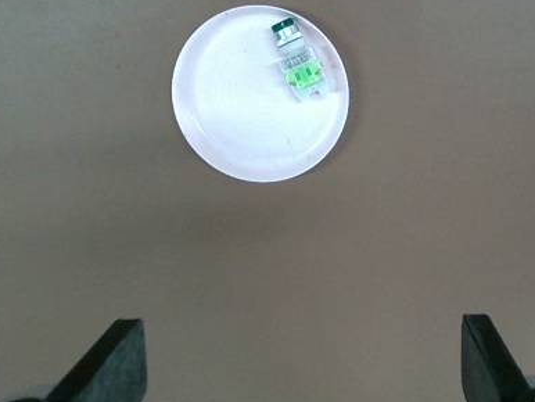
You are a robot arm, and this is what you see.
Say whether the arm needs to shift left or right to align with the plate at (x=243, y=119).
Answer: left
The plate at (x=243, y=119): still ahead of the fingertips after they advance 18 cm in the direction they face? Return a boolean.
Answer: True
